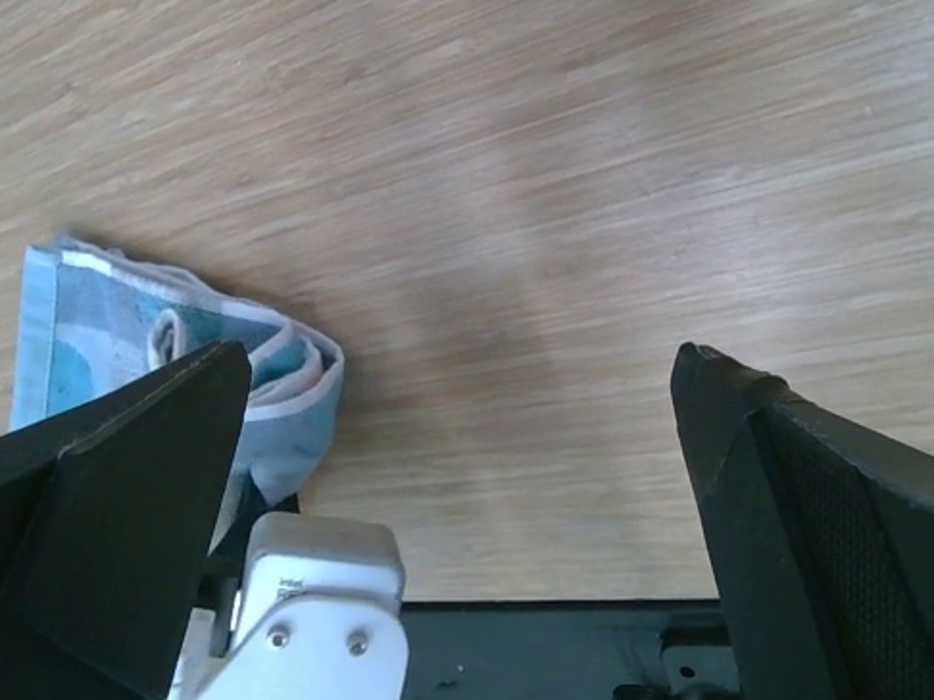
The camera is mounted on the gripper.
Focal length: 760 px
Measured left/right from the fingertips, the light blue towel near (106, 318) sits 166 millimetres left.
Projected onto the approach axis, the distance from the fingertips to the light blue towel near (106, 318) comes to 120 millimetres.
